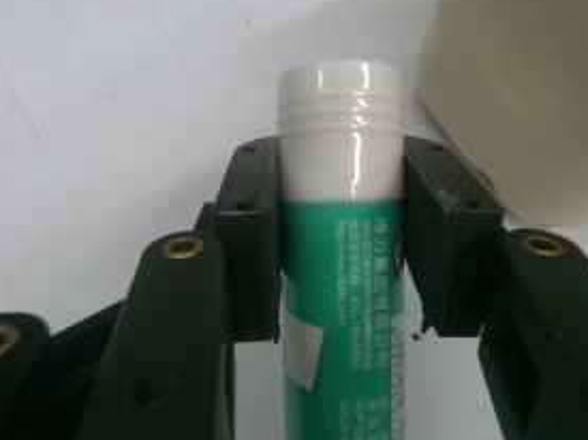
1. Please compare pixel (174, 312) and the green-and-white glue stick at pixel (343, 240) and say which is nearer to the camera. Tell me briefly.
Looks like pixel (174, 312).
2. Please compare pixel (204, 58) and pixel (274, 287) and say which is nearer to the camera. Tell me briefly.
Looks like pixel (274, 287).
3. Please compare pixel (452, 272) and pixel (131, 150) and say which is nearer to the camera. Tell me briefly.
Looks like pixel (452, 272).
4. Looking at this photo, what's the depth of pixel (522, 366)? Tell me briefly.
I'd estimate 7.1 centimetres.
5. From where this photo was taken, how far away is pixel (73, 381)? Tell me briefly.
Depth: 6.8 centimetres.
6. What's the 3D distance the green-and-white glue stick at pixel (343, 240) to pixel (73, 381)? Tell me briefly.
Around 5.2 centimetres.
7. How far is pixel (204, 58) to pixel (274, 287)? Tell me briefly.
About 12.7 centimetres.
